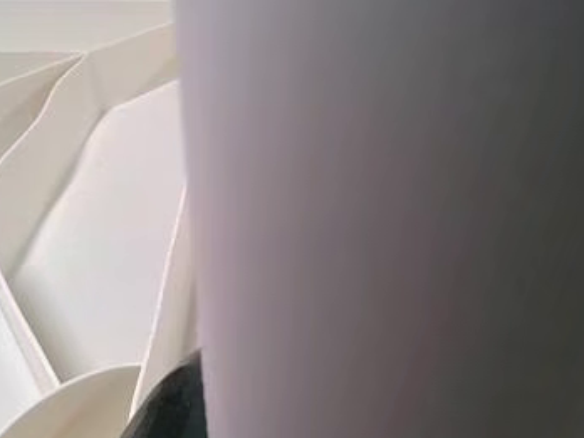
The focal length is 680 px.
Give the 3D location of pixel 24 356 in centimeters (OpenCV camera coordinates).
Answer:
(-7.6, 3.9, 19.3)

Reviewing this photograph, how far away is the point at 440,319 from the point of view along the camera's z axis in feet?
0.161

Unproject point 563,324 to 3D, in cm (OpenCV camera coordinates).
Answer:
(2.0, 0.8, 4.8)

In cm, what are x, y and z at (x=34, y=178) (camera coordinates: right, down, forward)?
(-10.7, -1.6, 28.9)

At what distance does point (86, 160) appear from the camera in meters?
0.311

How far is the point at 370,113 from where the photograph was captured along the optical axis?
0.149 feet

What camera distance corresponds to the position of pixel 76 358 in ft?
0.627

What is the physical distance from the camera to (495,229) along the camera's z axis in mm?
46

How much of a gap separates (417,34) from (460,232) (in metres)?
0.013

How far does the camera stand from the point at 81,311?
212 mm

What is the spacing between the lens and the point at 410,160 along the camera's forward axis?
45 mm

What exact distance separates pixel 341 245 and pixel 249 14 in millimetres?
17

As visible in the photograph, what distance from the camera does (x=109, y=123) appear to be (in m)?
0.348

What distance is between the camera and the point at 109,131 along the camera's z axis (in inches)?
13.27

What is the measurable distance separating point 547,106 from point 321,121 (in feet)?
0.048
